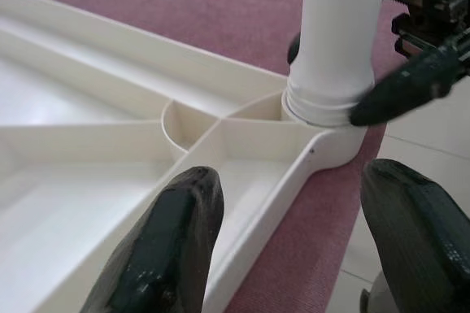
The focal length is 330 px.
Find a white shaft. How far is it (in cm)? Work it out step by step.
Position in the image: (331, 69)
Opposite edges: (302, 31), (372, 42)
Span in pixels = √((372 - 302)² + (42 - 31)²) = 71 px
Actual span ≈ 3.9 cm
Depth = focal length × actual span / span in pixels = 330 × 3.9 / 71 = 18.1 cm
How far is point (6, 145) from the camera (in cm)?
22.2
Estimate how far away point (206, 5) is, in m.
0.420
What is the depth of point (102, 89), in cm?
27.9
